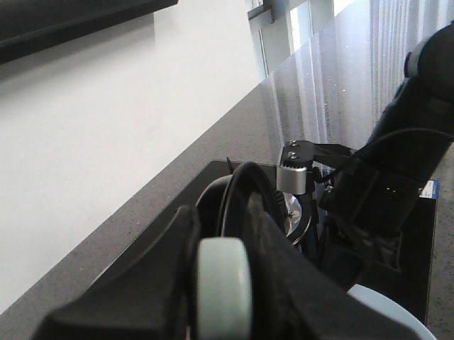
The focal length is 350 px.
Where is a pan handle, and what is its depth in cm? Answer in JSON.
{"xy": [223, 312], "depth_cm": 8.0}
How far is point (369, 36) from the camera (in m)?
1.29
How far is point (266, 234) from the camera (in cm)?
10.1
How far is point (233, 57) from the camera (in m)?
0.95
